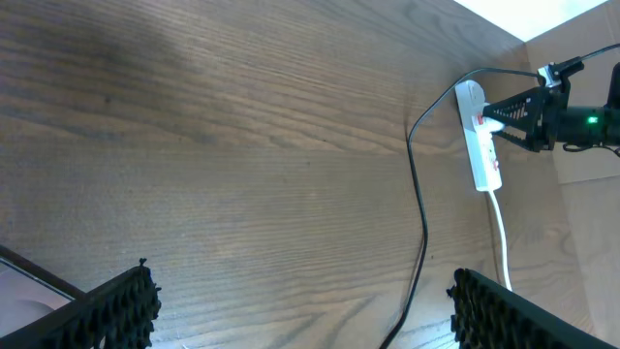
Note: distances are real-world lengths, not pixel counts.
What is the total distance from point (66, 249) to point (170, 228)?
7.1 cm

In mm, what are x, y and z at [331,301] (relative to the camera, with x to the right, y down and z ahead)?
(21, 139, 347)

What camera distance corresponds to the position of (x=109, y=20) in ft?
0.885

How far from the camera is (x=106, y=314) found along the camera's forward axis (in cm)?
7.5

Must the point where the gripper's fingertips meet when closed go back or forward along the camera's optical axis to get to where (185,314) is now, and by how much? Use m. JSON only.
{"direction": "forward", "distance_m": 0.165}

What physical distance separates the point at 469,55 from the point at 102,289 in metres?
0.778

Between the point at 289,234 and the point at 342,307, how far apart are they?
0.107 meters

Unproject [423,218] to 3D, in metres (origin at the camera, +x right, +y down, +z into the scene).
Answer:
(0.167, 0.065, 0.471)

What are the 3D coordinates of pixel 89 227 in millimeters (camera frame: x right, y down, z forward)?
(-167, 39, 234)

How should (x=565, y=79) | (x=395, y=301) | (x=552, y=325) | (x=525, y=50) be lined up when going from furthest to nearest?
(x=525, y=50), (x=565, y=79), (x=395, y=301), (x=552, y=325)

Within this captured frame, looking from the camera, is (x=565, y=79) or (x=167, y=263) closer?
(x=167, y=263)

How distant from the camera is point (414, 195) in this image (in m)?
0.470

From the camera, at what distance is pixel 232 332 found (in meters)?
0.279

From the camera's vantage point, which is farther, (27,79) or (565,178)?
(565,178)

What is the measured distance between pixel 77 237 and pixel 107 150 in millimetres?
69

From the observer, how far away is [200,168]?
0.954ft

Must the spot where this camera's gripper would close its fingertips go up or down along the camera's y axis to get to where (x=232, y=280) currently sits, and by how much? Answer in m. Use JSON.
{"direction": "down", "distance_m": 0.063}

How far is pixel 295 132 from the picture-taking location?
1.194 feet

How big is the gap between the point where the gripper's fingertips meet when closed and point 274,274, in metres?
0.231

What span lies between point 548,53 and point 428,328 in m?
0.857

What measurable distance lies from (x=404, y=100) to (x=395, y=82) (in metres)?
0.031

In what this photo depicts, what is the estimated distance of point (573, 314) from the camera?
738 mm

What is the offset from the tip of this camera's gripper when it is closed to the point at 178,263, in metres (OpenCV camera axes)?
(-0.112, 0.041, 0.169)

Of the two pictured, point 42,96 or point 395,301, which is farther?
point 395,301

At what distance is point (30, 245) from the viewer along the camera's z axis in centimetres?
21.3

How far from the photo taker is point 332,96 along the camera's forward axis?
0.410 m

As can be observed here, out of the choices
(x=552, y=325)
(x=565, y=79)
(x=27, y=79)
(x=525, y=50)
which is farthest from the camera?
(x=525, y=50)
